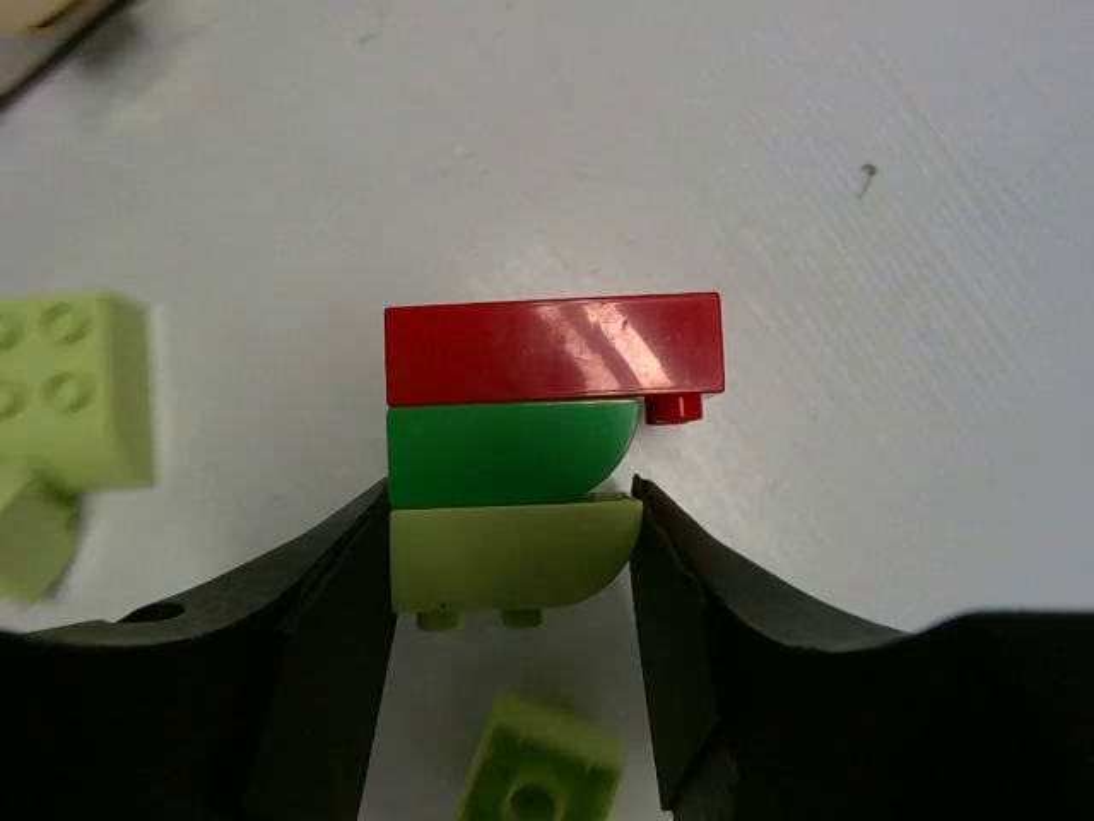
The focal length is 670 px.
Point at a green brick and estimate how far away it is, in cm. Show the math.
Position in the image: (74, 349)
Endpoints: (67, 295), (78, 492)
Size in pixels = √((78 - 67)² + (492 - 295)²) = 197 px
Actual size ≈ 4.8 cm
Depth = focal length · actual size / size in pixels = 670 · 4.8 / 197 = 16.3 cm
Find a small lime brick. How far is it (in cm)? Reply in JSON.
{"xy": [40, 534], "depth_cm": 15.6}
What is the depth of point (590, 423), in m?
0.122
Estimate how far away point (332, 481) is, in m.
0.173
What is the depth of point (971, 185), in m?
0.179
